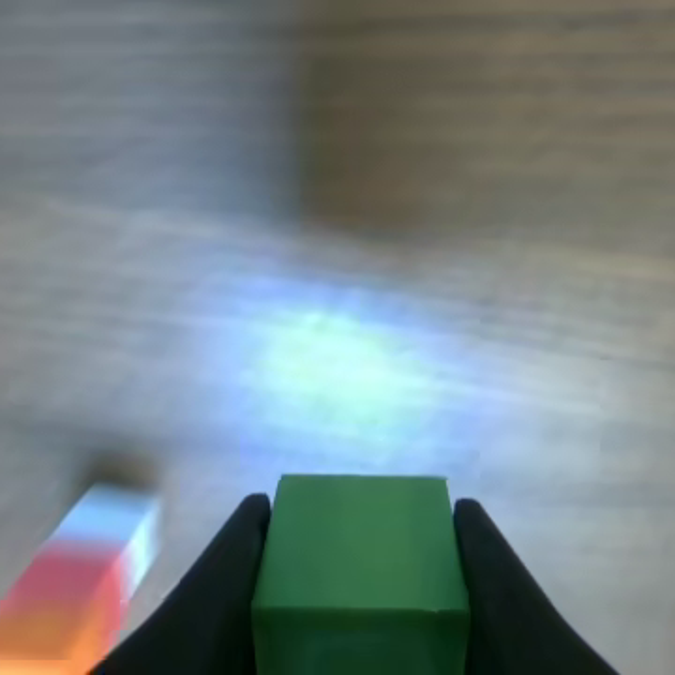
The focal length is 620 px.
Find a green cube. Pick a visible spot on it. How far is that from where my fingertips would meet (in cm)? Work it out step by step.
Where the fingertips would meet: at (359, 532), depth ≈ 9.9 cm
Green cube: at (362, 593), depth ≈ 7.5 cm
Forward = object depth - fingertip depth = 7.5 - 9.9 = -2.4 cm
Right of the fingertips ≈ 0.0 cm
Down from the fingertips ≈ 0.0 cm
Total distance = √(forward² + right² + down²) = √((-2.4)² + 0.0² + 0.0²) = 2.4 cm
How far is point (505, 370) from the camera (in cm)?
19.4
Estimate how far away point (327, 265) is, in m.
0.19
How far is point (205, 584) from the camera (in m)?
0.07
